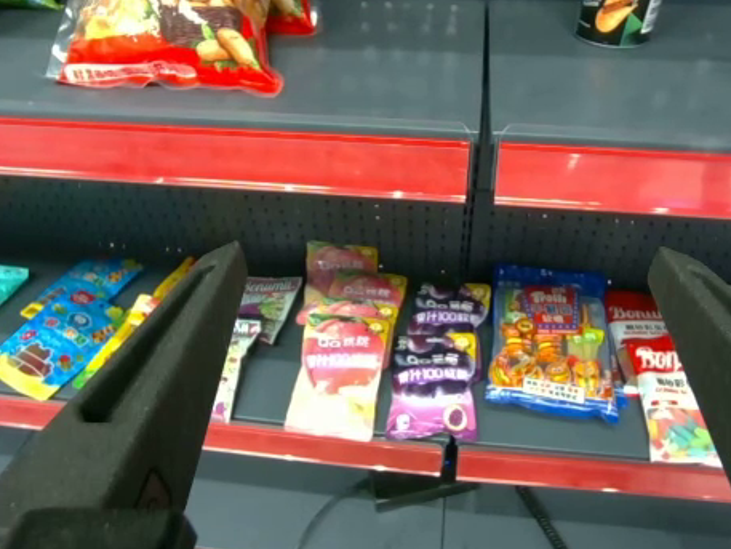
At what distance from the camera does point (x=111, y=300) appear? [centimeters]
80.8 cm
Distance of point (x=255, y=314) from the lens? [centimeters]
75.0 cm
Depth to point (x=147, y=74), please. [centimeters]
41.9 cm
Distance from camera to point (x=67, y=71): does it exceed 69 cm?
No
